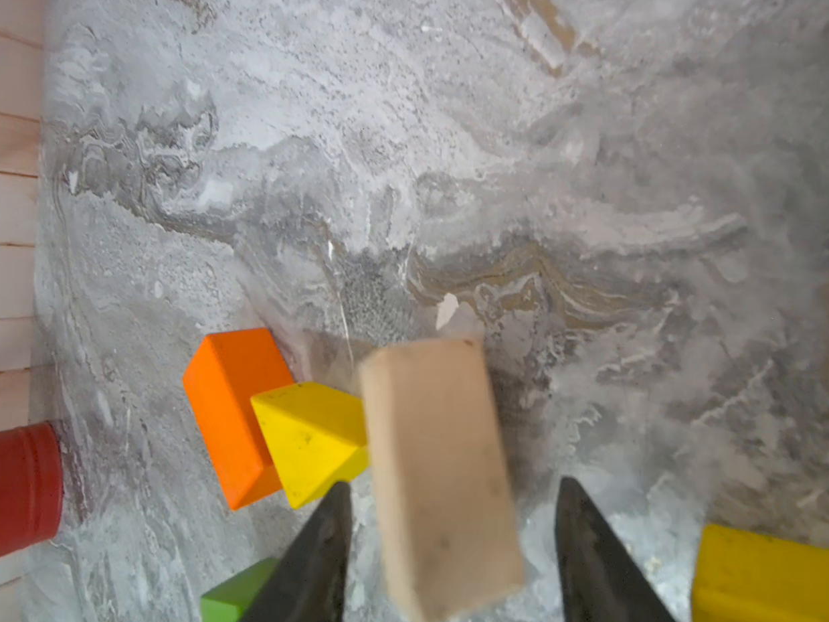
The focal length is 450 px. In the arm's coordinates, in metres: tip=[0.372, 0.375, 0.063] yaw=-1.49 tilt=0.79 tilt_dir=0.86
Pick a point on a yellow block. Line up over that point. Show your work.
Yellow block: at (784, 598)
Going straight down, the gripper lands at: (548, 446)
Gap right in the picture: about 0.055 m
Gap up in the picture: about -0.009 m
Picture right, in the arm's axes = (cos(yaw), sin(yaw)) = (cos(-1.49), sin(-1.49)) = (0.081, -0.997)
Picture up, in the arm's axes = (-sin(yaw), cos(yaw)) = (0.997, 0.081)
Move = gap right * picture right + gap up * picture up = 0.055 * (0.081, -0.997) + (-0.009) * (0.997, 0.081) = (-0.005, -0.056) m
New position = tip + move = (0.372, 0.375) + (-0.005, -0.056) = (0.367, 0.319) m
Distance to move = sqrt((-0.005)^2 + (-0.056)^2) = 0.056 m
Lined up before moving (within 0.02 m)? 0.056 >= 0.02, so no
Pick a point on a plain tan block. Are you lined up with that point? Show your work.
Plain tan block: at (445, 503)
Going straight down, the gripper lands at: (548, 446)
Gap right in the picture: about -0.010 m
Gap up in the picture: about -0.004 m
Picture right, in the arm's axes = (cos(yaw), sin(yaw)) = (cos(-1.49), sin(-1.49)) = (0.081, -0.997)
Picture up, in the arm's axes = (-sin(yaw), cos(yaw)) = (0.997, 0.081)
Move = gap right * picture right + gap up * picture up = -0.010 * (0.081, -0.997) + (-0.004) * (0.997, 0.081) = (-0.005, 0.010) m
New position = tip + move = (0.372, 0.375) + (-0.005, 0.010) = (0.367, 0.385) m
Distance to move = sqrt((-0.005)^2 + 0.010^2) = 0.011 m
Lined up (within 0.02 m)? 0.011 < 0.02, so yes
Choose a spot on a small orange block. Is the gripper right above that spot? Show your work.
Small orange block: at (235, 366)
Going straight down, the gripper lands at: (548, 446)
Gap right in the picture: about -0.123 m
Gap up in the picture: about 0.013 m
Picture right, in the arm's axes = (cos(yaw), sin(yaw)) = (cos(-1.49), sin(-1.49)) = (0.081, -0.997)
Picture up, in the arm's axes = (-sin(yaw), cos(yaw)) = (0.997, 0.081)
Move = gap right * picture right + gap up * picture up = -0.123 * (0.081, -0.997) + 0.013 * (0.997, 0.081) = (0.003, 0.124) m
New position = tip + move = (0.372, 0.375) + (0.003, 0.124) = (0.375, 0.499) m
Distance to move = sqrt(0.003^2 + 0.124^2) = 0.124 m
Lined up (within 0.02 m)? 0.124 >= 0.02, so no
